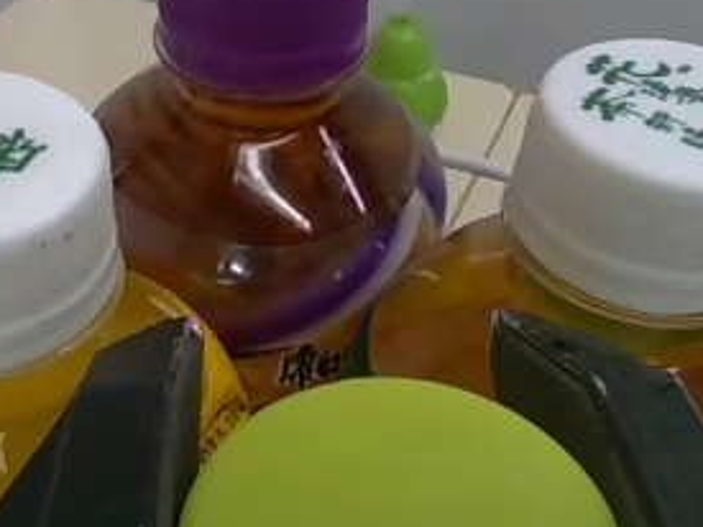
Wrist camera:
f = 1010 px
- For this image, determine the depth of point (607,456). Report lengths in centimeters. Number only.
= 7.6
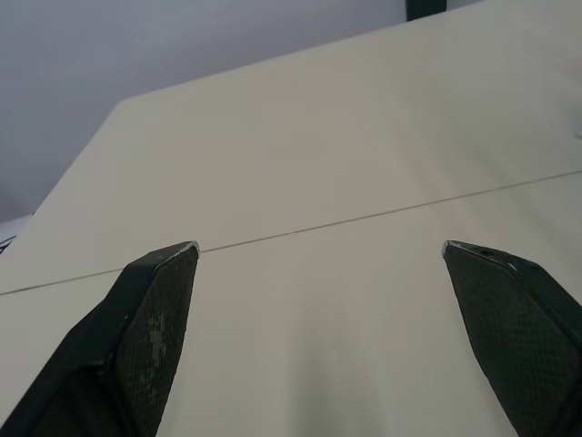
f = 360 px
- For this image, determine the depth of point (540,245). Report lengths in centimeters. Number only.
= 19.0
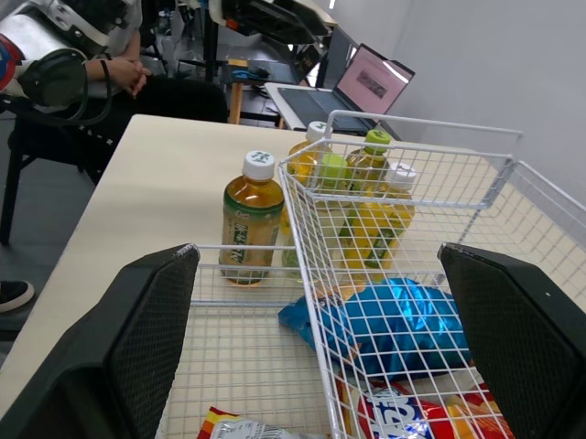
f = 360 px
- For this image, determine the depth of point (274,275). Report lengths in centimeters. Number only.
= 41.2
